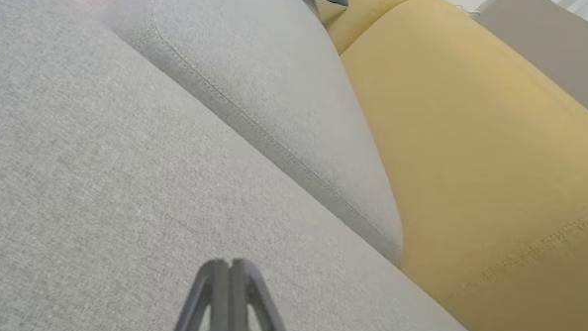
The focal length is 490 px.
**From the camera's point of view, is the point at (x=95, y=228) or the point at (x=511, y=57) farther away?**
The point at (x=511, y=57).

**What margin of depth does the point at (x=330, y=126) have over the point at (x=58, y=220)?**
58.8 centimeters.

**Not the pixel distance, the real one: how far is the point at (x=58, y=220) from the point at (x=149, y=122)?**
13.6 centimeters.

